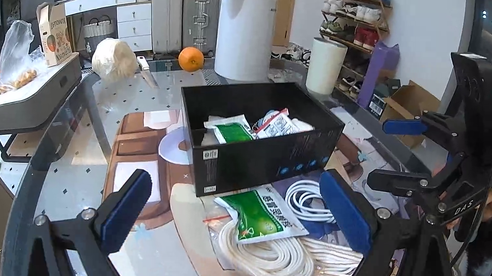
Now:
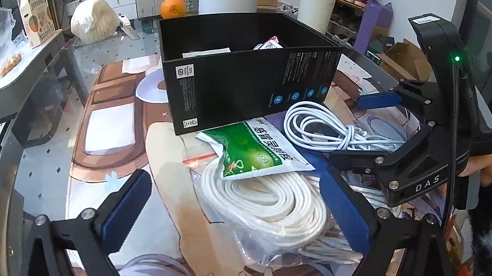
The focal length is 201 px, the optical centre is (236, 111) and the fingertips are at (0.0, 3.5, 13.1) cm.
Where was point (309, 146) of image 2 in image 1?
[305, 217]
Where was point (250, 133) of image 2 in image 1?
[260, 202]
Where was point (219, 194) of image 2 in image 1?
[233, 249]
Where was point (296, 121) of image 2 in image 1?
[295, 197]
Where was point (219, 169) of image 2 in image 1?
[235, 233]
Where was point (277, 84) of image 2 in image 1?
[284, 160]
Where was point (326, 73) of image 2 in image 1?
[328, 146]
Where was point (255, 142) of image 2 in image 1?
[263, 211]
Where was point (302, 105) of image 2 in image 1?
[302, 183]
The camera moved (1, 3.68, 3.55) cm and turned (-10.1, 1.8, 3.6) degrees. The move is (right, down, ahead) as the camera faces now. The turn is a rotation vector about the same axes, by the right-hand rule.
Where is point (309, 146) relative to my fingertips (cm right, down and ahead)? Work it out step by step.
In image 1: (305, 217)
Lens distortion: too large to triangulate
Depth by eye: about 16.2 cm
Right of the camera: about 6.2 cm
Down from the camera: about 2.9 cm
Offset = (right, down, depth) - fingertips = (6.2, 2.9, 16.2) - (0.0, 3.5, 13.1) = (6.2, -0.6, 3.1) cm
Would the fingertips close on that exact spot? no
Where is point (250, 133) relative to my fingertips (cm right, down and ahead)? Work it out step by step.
In image 1: (260, 202)
Lens distortion: too large to triangulate
Depth by eye: about 16.0 cm
Right of the camera = (x - centre x) * depth / focal length = (250 - 236) * 16.0 / 201 = 1.1 cm
Down from the camera = (y - centre y) * depth / focal length = (133 - 111) * 16.0 / 201 = 1.8 cm
Offset = (right, down, depth) - fingertips = (1.1, 1.8, 16.0) - (0.0, 3.5, 13.1) = (1.1, -1.7, 2.9) cm
Would the fingertips close on that exact spot? no
